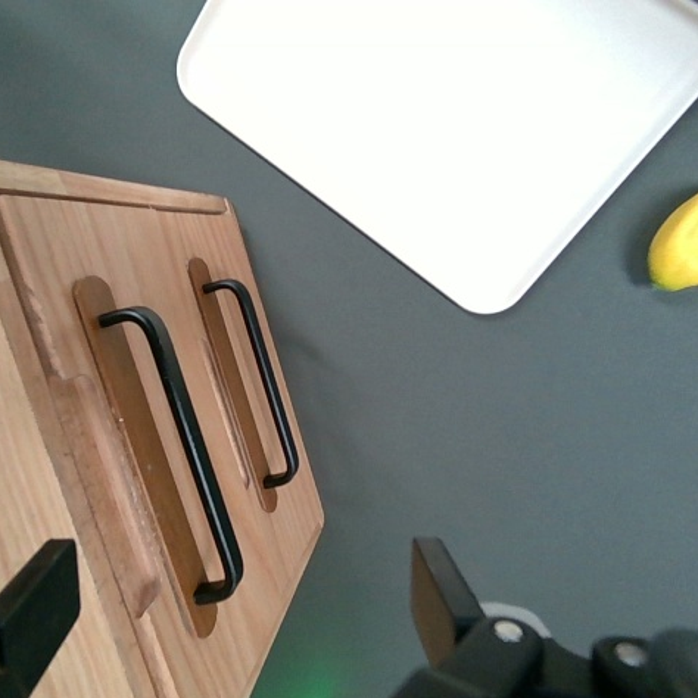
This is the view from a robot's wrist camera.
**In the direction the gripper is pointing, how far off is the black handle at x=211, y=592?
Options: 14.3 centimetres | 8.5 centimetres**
14.3 centimetres

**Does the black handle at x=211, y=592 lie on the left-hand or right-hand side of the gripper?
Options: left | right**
left

